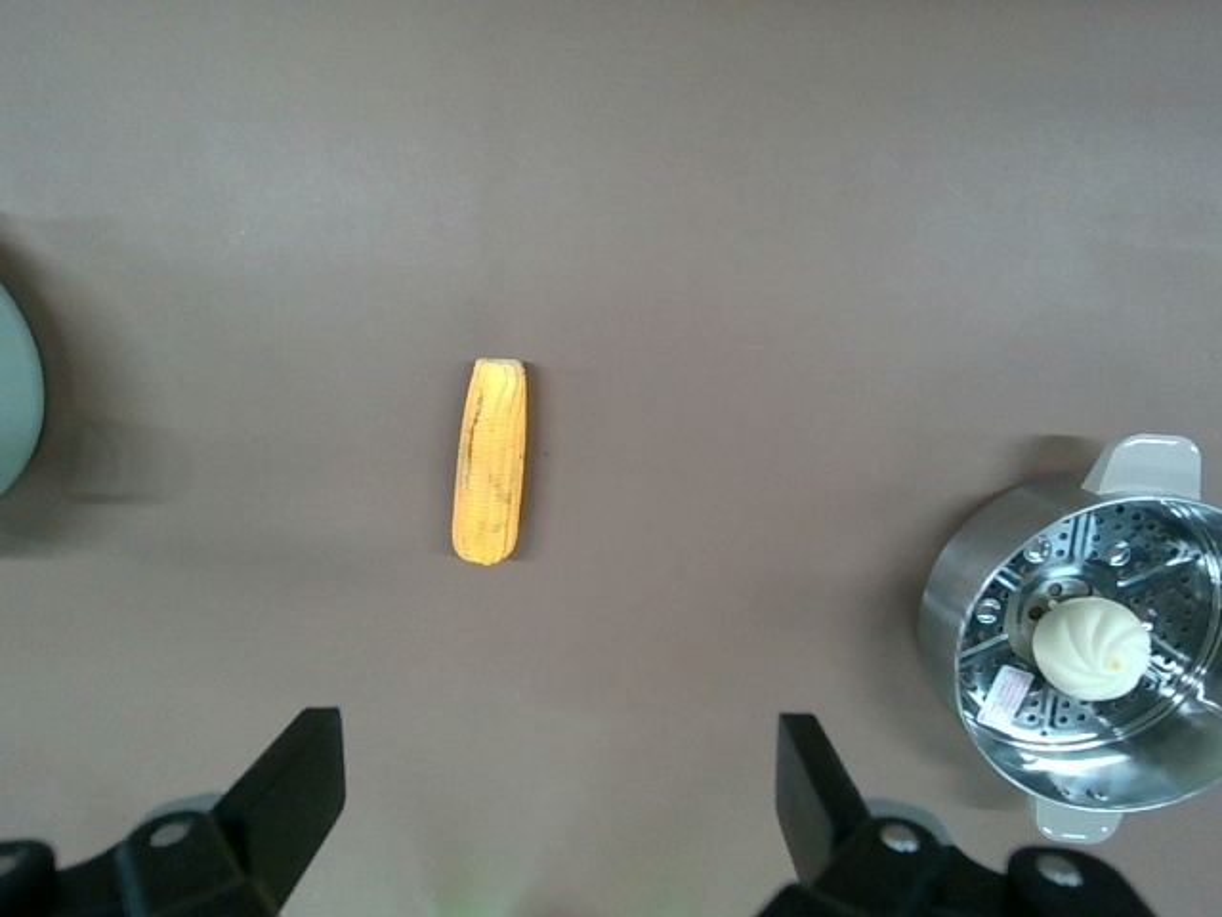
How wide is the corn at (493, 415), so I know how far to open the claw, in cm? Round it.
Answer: ~5 cm
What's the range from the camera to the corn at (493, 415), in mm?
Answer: ~535 mm
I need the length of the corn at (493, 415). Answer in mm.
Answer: ~151 mm
